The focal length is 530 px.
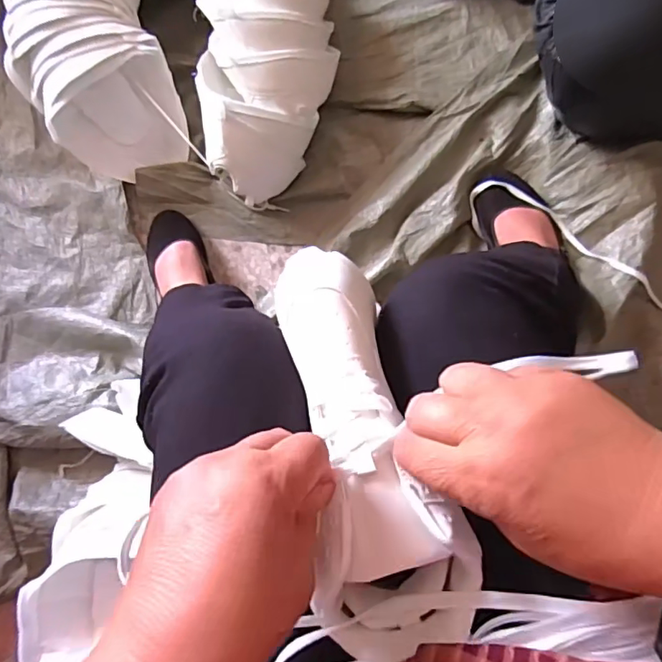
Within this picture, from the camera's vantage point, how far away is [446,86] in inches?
33.00

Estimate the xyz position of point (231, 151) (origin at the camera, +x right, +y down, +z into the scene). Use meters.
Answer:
(-0.139, -0.249, 0.725)

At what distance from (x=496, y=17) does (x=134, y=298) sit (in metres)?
0.722

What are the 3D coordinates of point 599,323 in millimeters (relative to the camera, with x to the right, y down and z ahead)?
(352, -11, 722)

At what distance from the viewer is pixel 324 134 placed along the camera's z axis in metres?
0.827

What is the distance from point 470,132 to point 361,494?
2.208 ft

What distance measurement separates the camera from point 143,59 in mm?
764

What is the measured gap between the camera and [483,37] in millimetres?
844

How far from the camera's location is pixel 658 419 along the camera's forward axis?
2.562 feet

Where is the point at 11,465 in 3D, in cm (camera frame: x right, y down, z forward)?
(-48.4, 20.3, 79.0)

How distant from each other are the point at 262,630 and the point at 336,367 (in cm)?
14.3

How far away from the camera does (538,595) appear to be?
0.299 m

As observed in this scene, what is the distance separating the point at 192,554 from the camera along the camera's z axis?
21.9cm

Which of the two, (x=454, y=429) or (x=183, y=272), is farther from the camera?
(x=183, y=272)

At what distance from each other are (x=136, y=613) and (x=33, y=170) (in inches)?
34.65

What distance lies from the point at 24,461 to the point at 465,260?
0.742 m

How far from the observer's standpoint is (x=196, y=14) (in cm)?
76.7

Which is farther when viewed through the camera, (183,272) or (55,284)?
(55,284)

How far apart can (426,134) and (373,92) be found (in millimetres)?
110

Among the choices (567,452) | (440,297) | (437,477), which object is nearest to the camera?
(567,452)

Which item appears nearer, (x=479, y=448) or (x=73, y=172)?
(x=479, y=448)

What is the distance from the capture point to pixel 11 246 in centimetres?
85.1

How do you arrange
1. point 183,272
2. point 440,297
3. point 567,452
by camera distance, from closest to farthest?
point 567,452 → point 440,297 → point 183,272
